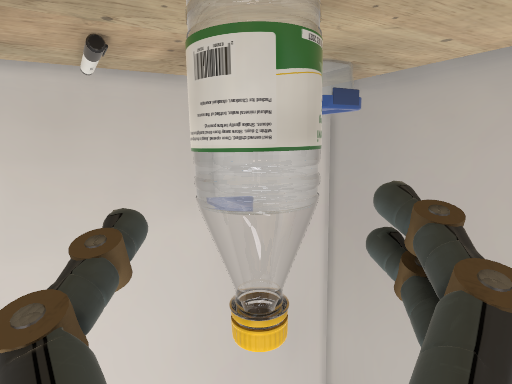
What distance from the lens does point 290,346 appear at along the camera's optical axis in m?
0.762

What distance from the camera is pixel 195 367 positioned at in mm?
633

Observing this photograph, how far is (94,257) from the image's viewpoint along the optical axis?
3.59 inches

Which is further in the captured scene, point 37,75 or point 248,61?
point 37,75

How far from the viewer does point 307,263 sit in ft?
2.479

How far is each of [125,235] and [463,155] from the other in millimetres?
546

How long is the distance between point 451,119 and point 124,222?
553 mm

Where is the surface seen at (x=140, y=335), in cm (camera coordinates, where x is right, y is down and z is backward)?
(-20.8, 25.8, -56.5)

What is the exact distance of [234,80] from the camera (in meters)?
0.124

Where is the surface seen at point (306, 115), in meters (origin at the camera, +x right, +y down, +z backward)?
(0.021, -0.032, -0.133)

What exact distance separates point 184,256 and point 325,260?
36.9cm

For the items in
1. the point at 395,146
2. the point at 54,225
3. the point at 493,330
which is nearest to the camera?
the point at 493,330

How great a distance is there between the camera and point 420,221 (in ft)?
0.293

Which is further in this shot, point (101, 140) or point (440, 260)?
point (101, 140)

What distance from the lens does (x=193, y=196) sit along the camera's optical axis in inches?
22.95

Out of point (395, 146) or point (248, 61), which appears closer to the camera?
point (248, 61)

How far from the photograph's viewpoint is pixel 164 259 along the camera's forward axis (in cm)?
57.0

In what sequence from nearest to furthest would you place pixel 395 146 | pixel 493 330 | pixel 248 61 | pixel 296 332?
pixel 493 330, pixel 248 61, pixel 395 146, pixel 296 332

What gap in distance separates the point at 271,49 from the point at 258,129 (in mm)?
31

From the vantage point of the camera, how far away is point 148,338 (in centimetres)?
57.4

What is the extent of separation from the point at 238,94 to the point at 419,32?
301 mm

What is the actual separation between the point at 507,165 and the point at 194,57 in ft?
1.636

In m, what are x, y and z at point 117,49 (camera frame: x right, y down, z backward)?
(-0.162, -0.167, -0.368)
